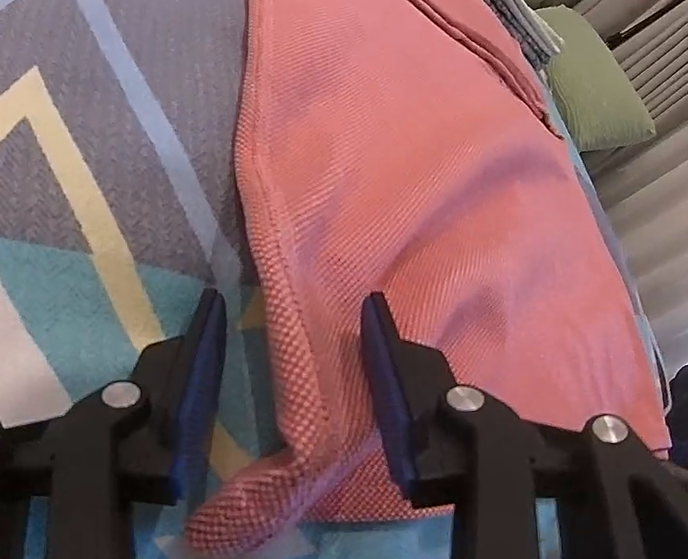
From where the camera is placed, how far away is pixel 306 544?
0.363 feet

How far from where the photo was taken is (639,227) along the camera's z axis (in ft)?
4.368

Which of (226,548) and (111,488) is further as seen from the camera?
(226,548)

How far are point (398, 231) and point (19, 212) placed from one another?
11.8 centimetres

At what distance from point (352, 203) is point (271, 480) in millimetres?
94

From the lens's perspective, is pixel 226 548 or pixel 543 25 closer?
pixel 226 548

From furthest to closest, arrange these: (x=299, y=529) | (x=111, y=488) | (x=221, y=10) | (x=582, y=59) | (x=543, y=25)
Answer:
(x=582, y=59) > (x=543, y=25) > (x=221, y=10) > (x=299, y=529) > (x=111, y=488)

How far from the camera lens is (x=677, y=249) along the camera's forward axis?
124.1 cm

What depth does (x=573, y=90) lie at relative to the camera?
3.930ft

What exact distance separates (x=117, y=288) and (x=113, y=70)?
0.222ft

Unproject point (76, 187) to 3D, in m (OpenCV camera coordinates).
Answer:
(-0.064, -0.020, 0.105)

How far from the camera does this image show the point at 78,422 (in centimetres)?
6.9

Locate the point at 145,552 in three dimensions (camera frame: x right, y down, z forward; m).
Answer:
(-0.039, 0.061, 0.087)

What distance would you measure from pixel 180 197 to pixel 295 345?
0.050 metres

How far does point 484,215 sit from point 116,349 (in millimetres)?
174

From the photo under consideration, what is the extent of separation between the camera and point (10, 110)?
0.098 metres

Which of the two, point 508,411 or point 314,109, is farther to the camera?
point 314,109

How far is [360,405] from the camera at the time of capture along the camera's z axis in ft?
0.399

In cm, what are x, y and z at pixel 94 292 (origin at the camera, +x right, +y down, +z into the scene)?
(-5.5, 0.5, 10.0)

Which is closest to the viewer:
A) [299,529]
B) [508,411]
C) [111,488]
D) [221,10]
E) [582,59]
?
[111,488]

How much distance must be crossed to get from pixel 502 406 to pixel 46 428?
0.079 meters

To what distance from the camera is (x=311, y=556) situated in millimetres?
110

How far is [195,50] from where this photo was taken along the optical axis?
0.490 ft
